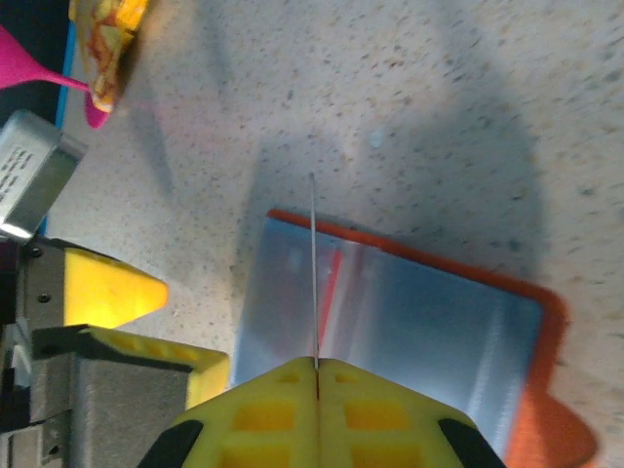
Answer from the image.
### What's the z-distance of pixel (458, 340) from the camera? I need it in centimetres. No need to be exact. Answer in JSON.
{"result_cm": 13}

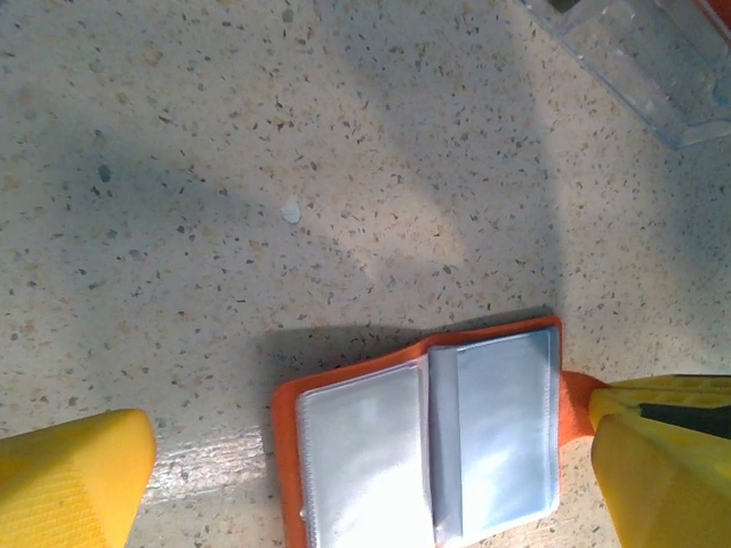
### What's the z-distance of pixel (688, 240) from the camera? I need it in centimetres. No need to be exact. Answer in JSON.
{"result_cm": 25}

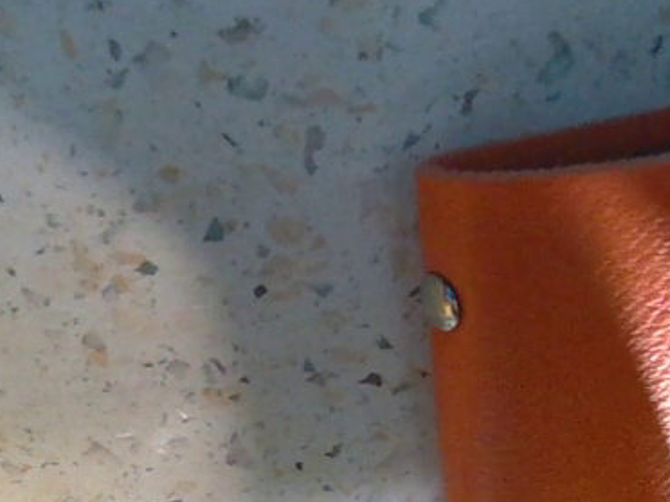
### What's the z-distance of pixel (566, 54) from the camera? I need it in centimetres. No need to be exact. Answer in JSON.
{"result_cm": 8}

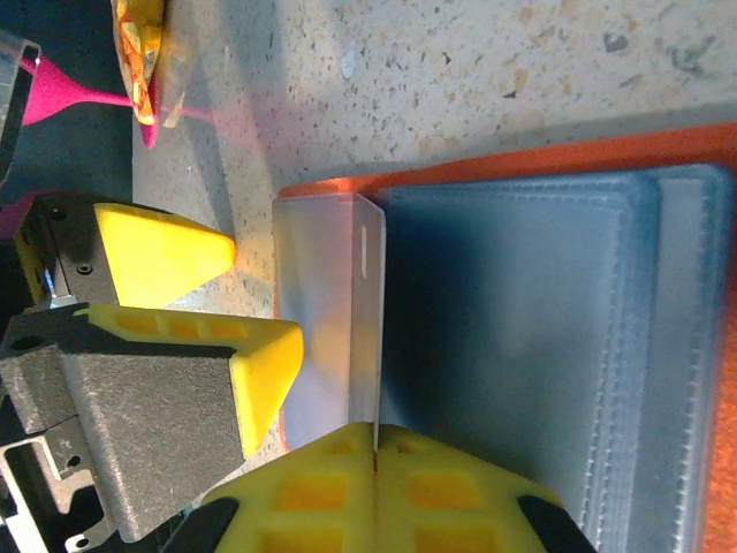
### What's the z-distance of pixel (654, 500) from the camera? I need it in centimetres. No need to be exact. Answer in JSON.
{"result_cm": 6}

